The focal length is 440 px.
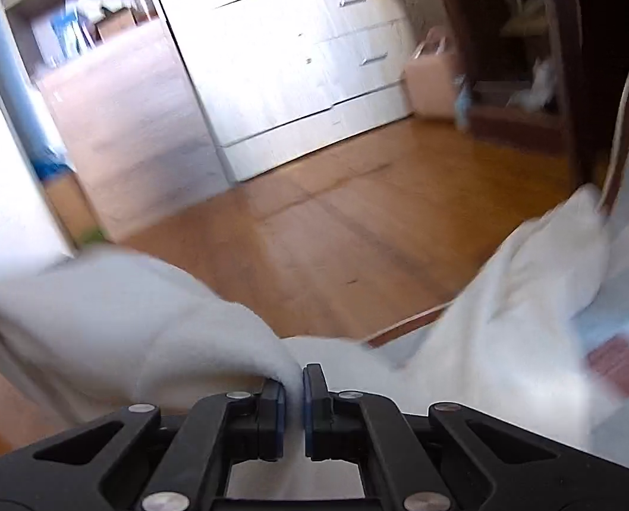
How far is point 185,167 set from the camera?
129.3 cm

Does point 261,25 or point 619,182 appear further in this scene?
point 261,25

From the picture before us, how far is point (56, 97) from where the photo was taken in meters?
1.11

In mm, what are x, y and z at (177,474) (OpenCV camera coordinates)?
(-21, 34, 61)

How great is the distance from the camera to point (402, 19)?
1.29 meters

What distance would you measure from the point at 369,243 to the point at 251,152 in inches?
29.26

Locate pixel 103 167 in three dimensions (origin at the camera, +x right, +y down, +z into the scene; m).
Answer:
(-0.642, -0.277, 1.226)

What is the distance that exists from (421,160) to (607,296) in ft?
2.13

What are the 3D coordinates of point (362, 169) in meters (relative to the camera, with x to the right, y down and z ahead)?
(0.117, -0.209, 1.059)

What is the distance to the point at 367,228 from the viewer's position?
75.9 centimetres

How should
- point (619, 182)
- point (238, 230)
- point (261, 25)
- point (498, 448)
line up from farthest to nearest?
1. point (261, 25)
2. point (238, 230)
3. point (619, 182)
4. point (498, 448)

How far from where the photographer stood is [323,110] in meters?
1.34

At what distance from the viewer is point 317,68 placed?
1285mm

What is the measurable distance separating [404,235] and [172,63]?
35.69 inches

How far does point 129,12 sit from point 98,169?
52.7 cm

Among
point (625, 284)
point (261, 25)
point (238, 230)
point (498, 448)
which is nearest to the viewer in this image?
point (498, 448)

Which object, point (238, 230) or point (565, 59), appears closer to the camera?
point (565, 59)

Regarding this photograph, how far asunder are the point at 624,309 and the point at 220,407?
429 millimetres

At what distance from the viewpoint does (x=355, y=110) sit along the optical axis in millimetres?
1362

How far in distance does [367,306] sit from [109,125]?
103.3cm

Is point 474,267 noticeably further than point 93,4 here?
No

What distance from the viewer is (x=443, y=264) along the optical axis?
22.96 inches

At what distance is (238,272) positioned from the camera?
0.78 m
